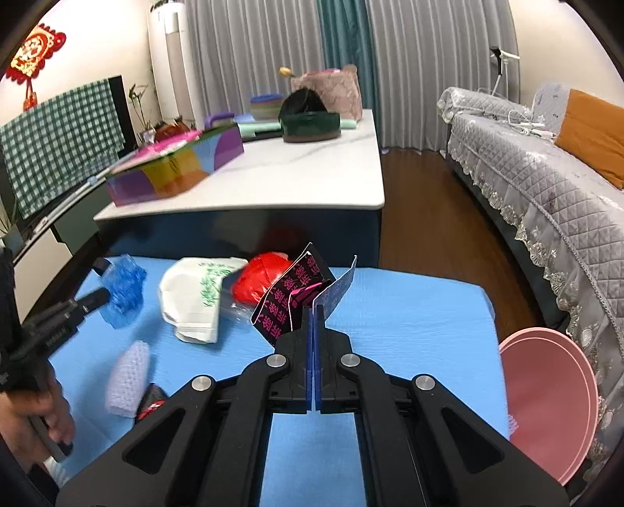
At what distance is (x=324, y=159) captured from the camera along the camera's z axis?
37.8 centimetres

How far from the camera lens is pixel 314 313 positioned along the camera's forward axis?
0.116 m

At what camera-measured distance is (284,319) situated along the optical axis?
138mm

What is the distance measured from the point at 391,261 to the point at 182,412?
0.794 m

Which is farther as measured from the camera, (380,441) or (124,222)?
(124,222)

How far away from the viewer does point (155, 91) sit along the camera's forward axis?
53.88 inches

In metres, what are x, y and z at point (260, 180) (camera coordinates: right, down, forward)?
(-0.075, -0.111, 0.333)

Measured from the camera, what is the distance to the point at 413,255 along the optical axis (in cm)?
79.3

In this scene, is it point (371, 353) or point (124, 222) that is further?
point (124, 222)

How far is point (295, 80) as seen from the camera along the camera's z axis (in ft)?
2.116

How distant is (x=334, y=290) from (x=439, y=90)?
6.980 ft

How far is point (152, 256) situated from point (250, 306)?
0.901 feet

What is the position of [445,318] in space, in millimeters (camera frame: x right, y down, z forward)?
(149, 69, 231)

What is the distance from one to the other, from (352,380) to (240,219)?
0.256 metres

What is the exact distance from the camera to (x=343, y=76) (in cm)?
59.8

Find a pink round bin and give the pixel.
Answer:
(546, 402)

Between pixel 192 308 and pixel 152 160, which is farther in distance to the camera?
pixel 152 160

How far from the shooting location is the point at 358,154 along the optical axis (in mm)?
390
